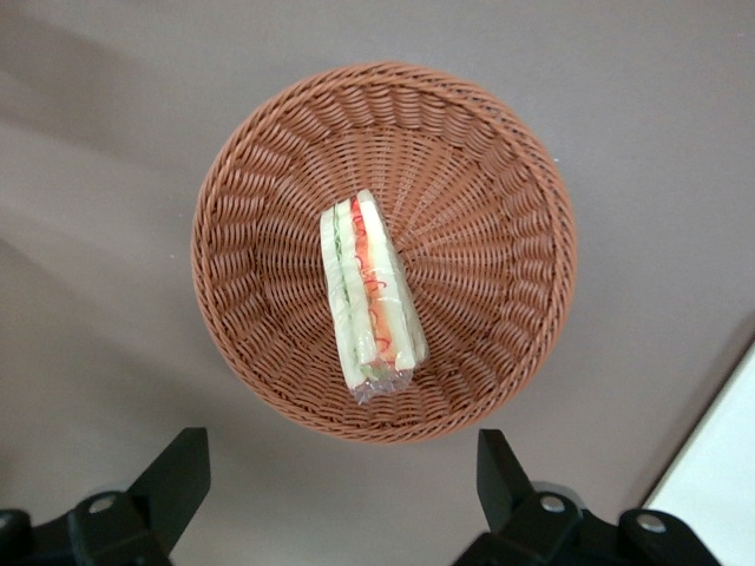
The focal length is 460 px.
how wide the basket is in inches? Format: JSON
=> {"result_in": 11}
Please estimate how far the sandwich at x=368, y=301 lies from the basket at x=237, y=236. Give it in inches. Format: JSON
=> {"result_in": 5}
Which one's further back, the sandwich or the basket? Format: JSON
=> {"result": "basket"}
